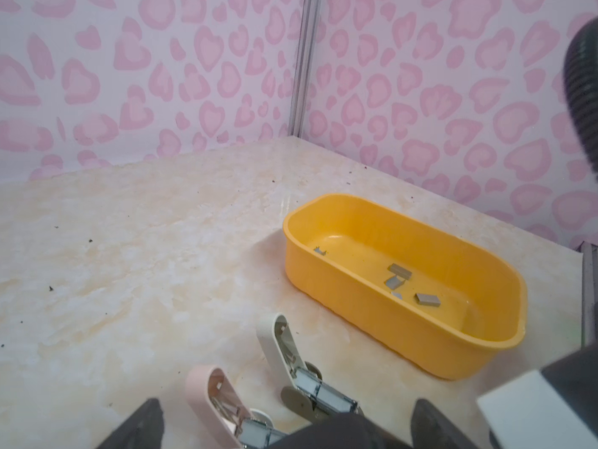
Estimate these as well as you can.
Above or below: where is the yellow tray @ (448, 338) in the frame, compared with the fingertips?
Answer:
Above
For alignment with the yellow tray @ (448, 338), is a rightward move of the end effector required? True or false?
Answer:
True
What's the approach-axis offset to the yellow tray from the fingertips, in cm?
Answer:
11
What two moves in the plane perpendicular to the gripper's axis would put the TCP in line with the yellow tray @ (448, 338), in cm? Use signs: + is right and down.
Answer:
14, 7
